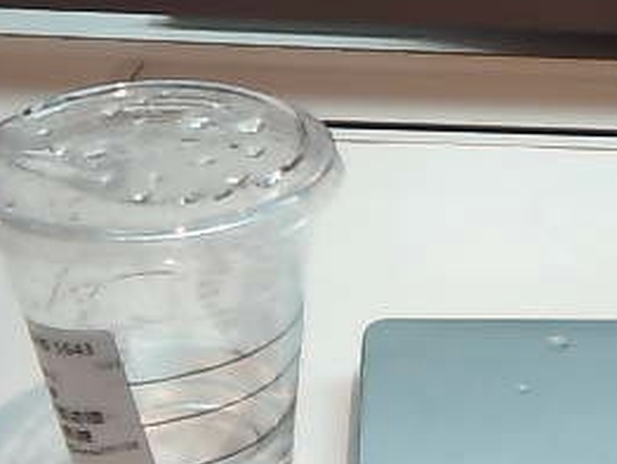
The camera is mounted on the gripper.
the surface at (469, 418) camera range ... 35 cm.
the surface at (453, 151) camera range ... 59 cm.
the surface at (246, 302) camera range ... 28 cm.
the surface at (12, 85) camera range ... 68 cm.
